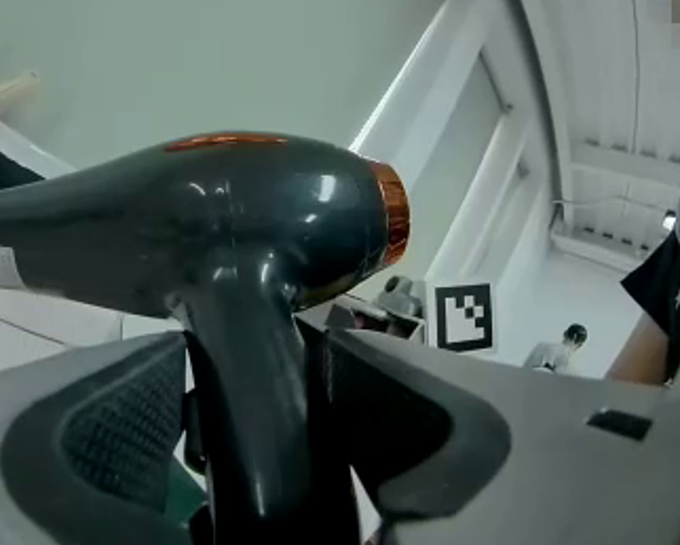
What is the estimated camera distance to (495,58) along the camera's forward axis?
1.692 metres

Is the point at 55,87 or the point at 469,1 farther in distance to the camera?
the point at 469,1

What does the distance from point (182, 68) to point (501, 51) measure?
1898 mm

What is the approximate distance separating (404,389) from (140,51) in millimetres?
942

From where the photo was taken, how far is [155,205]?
0.095m

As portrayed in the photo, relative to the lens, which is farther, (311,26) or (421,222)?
(421,222)

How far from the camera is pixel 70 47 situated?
1.520ft

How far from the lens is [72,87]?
519 mm

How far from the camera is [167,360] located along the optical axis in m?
0.094

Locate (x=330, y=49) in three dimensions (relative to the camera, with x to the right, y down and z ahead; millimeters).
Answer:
(3, -809, 999)

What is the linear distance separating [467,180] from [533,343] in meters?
2.827

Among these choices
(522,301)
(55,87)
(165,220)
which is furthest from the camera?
(522,301)

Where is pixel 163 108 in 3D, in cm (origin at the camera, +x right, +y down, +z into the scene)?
(-48.2, -44.3, 71.0)

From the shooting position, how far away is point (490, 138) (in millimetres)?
2120

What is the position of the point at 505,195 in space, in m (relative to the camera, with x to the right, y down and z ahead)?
(1.452, -0.590, 2.699)

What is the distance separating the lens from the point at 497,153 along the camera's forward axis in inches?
82.36

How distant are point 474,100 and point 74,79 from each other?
6.847 feet

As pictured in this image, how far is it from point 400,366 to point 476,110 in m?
2.219

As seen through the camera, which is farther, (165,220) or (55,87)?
(55,87)

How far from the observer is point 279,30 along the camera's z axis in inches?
32.76

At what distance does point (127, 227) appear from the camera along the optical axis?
9.6cm

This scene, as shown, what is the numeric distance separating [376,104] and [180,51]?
0.866 metres

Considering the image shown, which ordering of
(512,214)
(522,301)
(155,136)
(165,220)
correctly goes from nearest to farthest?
(165,220) < (155,136) < (512,214) < (522,301)
